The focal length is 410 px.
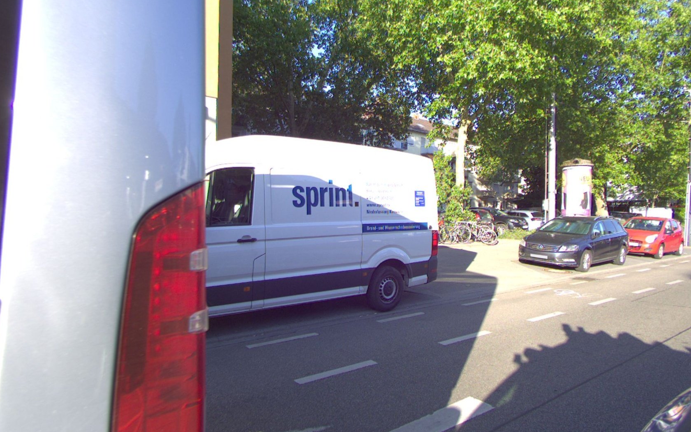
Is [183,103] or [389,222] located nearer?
[183,103]

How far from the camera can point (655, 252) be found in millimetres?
15885

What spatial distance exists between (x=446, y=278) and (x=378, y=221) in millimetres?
3552

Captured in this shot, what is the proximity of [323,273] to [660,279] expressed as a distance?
8.78 metres

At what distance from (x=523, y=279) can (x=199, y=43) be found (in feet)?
32.3

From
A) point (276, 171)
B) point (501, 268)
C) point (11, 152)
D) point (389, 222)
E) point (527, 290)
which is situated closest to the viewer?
point (276, 171)

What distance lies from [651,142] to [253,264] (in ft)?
103

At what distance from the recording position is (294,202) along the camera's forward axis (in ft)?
18.0

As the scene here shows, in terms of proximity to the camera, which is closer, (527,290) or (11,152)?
(527,290)

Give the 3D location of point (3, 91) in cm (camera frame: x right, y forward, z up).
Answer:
(-621, 729, 219)

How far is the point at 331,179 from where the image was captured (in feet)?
19.3

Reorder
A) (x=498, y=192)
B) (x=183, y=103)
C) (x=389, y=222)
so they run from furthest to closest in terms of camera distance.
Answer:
(x=498, y=192) → (x=389, y=222) → (x=183, y=103)

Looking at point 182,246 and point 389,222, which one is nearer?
point 182,246

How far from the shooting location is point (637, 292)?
26.9 ft

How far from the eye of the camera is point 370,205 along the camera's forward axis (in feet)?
20.5

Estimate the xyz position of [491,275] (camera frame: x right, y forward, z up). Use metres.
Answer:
(3.45, 9.79, -1.36)

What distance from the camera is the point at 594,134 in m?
26.0

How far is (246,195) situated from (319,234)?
111cm

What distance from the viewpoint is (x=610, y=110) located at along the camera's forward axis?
86.3 ft

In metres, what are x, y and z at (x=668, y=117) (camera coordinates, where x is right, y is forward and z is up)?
(22.44, 28.92, 6.59)

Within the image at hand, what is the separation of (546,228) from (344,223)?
8.84m

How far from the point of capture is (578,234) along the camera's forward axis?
37.7ft

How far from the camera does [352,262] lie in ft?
19.9
